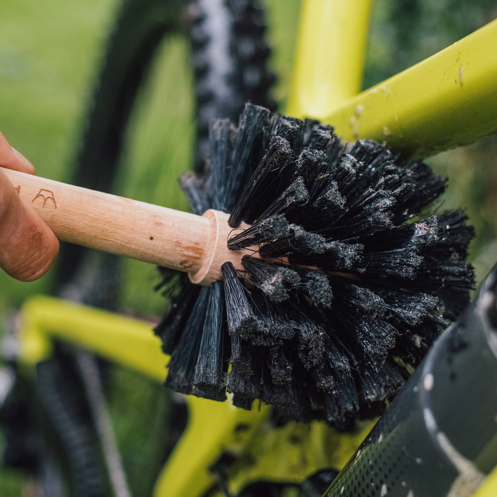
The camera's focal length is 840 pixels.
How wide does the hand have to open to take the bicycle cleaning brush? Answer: 11.4cm
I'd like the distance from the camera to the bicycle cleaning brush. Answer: 33.3cm
